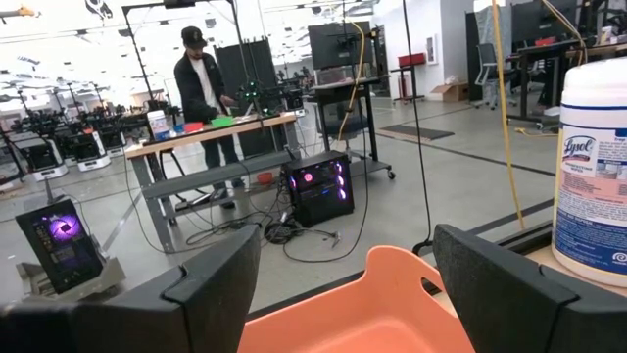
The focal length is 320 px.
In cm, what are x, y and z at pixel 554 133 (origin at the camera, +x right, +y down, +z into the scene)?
(231.0, -44.8, 304.8)

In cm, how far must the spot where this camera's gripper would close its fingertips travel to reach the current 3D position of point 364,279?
21.3

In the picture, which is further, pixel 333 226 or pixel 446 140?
pixel 446 140

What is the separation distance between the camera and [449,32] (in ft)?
15.622

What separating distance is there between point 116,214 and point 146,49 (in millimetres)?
2085

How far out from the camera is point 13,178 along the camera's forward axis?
3902mm

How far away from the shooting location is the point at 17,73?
3801 mm

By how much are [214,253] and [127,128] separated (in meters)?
4.856

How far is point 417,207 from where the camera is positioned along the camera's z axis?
217.4 centimetres

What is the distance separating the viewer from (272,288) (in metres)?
1.638

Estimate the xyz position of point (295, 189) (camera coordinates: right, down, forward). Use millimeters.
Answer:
(-143, 67, 2177)

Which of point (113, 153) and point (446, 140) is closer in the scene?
point (446, 140)

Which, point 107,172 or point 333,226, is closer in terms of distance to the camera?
point 333,226

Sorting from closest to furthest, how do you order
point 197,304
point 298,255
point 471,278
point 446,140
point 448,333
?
point 197,304, point 471,278, point 448,333, point 298,255, point 446,140

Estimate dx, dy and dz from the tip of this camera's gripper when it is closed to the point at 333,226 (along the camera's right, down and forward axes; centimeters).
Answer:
(10.6, 29.6, 202.6)

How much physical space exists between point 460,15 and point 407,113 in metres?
1.686

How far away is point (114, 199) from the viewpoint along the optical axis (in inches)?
133.03

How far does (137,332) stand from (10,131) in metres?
5.402

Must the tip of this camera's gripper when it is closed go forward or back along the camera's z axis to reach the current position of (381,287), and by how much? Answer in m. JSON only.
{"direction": "forward", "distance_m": 0.199}

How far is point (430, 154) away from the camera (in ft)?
10.122

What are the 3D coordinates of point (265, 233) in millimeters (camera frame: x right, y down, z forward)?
(-347, 371, 2192)

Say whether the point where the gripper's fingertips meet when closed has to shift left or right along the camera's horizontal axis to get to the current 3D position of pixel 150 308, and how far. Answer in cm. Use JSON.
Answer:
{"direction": "left", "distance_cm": 3.8}

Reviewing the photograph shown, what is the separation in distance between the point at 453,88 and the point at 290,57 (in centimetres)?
262.6

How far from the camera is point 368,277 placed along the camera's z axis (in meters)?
0.307

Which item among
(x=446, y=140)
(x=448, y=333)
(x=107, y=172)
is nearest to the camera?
(x=448, y=333)

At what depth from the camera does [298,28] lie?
421.5cm

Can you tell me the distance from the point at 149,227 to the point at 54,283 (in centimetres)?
86.7
